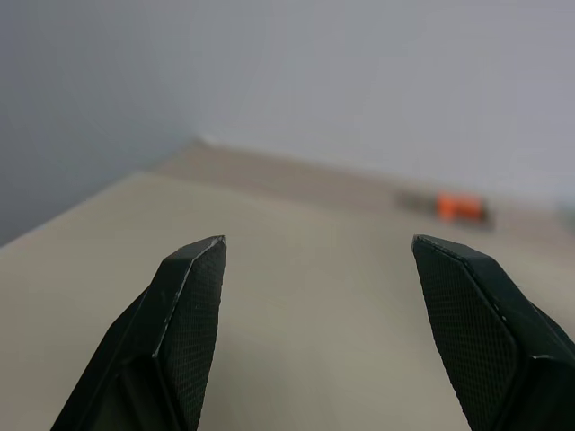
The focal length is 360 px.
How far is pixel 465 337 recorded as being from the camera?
72mm

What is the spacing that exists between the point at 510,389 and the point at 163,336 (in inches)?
2.35

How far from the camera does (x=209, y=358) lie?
0.083m

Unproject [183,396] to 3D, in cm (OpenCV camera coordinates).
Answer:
(-1.9, 3.4, 6.5)

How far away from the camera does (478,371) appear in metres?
0.068

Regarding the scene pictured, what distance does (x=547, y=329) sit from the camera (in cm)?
6.0

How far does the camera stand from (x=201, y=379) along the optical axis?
0.076m

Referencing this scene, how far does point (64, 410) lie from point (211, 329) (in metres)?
0.036

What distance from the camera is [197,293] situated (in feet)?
0.250

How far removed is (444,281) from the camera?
0.083 meters

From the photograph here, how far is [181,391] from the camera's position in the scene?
0.211ft

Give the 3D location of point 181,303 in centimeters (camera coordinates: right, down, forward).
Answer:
(-2.0, 1.6, 6.7)

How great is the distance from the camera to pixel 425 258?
0.097 metres

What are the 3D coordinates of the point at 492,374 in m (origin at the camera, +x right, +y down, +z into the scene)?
(0.037, 0.029, 0.064)
